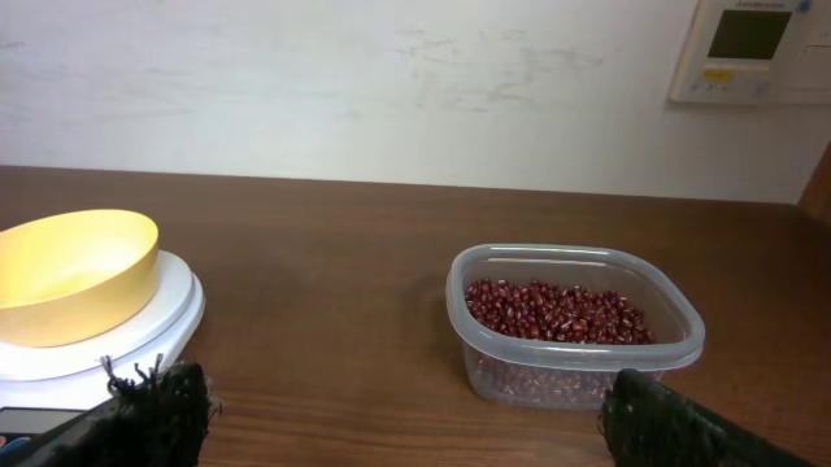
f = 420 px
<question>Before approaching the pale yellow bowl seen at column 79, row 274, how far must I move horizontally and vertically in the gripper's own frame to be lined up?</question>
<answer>Left by 267 mm, down by 97 mm.</answer>
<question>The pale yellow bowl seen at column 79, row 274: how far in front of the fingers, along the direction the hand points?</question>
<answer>216 mm.</answer>
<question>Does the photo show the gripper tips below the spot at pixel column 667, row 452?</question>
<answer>No.</answer>
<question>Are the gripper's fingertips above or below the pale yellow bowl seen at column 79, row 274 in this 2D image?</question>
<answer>Below.</answer>
